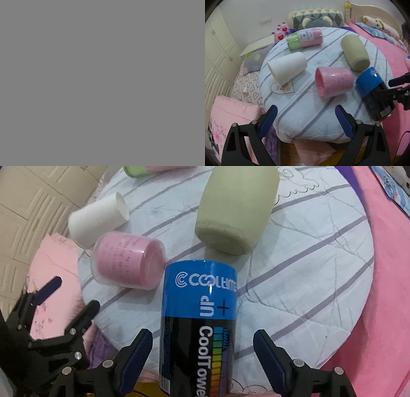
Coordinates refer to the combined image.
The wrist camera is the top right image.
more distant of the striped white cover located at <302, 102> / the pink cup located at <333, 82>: The striped white cover.
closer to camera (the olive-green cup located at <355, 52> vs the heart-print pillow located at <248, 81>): The olive-green cup.
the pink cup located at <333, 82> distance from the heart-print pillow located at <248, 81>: 1081 mm.
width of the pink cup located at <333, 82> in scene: 56 mm.
